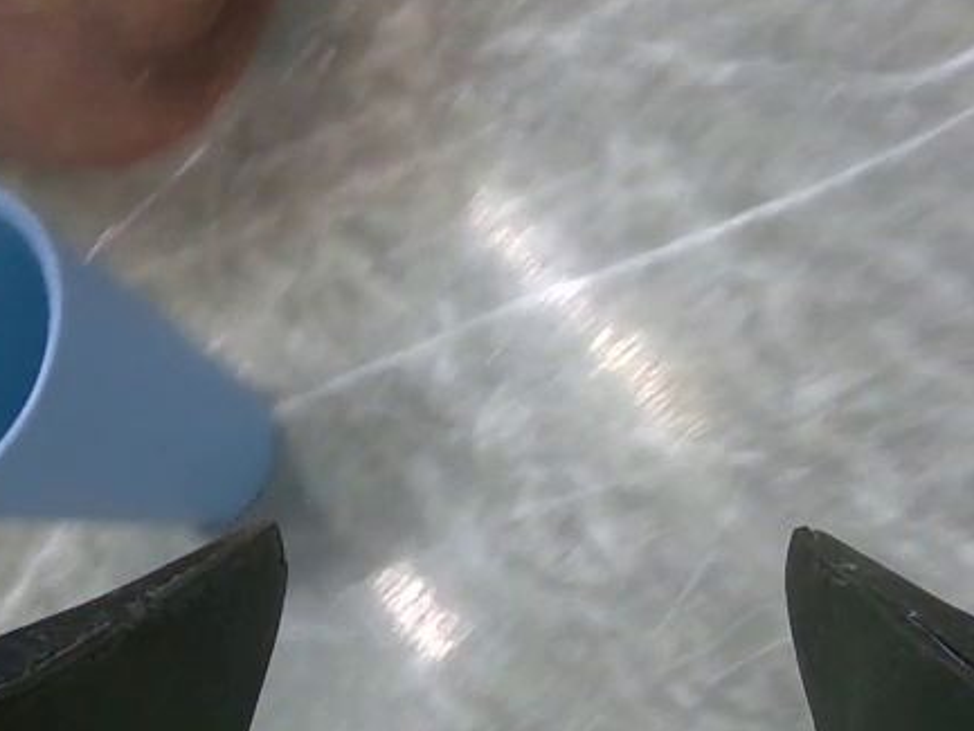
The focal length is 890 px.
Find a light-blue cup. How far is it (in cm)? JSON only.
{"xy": [7, 387], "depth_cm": 28.3}
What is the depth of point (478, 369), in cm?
32.6
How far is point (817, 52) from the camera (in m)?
0.32
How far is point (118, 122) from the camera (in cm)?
38.3
